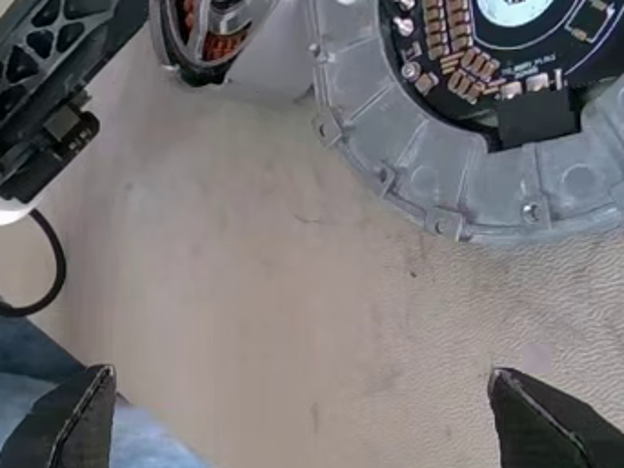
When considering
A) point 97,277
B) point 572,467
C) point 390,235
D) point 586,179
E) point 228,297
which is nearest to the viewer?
point 572,467

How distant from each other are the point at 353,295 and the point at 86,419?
0.451 ft

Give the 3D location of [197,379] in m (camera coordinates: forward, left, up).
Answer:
(0.277, 0.045, -0.057)

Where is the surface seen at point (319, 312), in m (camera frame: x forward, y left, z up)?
(0.230, -0.002, -0.025)

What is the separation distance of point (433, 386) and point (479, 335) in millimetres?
21

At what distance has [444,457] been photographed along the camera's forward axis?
0.617ft

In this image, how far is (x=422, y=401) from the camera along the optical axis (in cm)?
19.5

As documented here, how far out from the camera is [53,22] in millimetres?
219

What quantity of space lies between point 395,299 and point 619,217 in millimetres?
75

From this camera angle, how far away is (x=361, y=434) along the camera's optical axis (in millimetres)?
212

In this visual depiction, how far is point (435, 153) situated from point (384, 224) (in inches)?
1.77

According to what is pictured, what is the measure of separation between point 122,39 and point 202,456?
15.5 cm

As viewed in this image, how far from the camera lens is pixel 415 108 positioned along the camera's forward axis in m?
0.17

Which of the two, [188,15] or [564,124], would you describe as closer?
[564,124]

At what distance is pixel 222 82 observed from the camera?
21.8 cm

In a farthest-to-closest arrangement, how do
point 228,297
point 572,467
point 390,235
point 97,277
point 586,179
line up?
point 97,277
point 228,297
point 390,235
point 586,179
point 572,467

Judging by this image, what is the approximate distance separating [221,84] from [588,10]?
0.11 metres

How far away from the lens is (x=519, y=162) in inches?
5.98

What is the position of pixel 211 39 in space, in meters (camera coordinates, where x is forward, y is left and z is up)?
(0.213, 0.030, 0.057)

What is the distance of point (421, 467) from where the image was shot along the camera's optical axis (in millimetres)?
194

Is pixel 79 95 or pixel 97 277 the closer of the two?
pixel 79 95

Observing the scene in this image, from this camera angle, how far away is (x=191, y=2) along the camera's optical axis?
0.734 ft

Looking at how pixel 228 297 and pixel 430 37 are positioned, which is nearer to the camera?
pixel 430 37
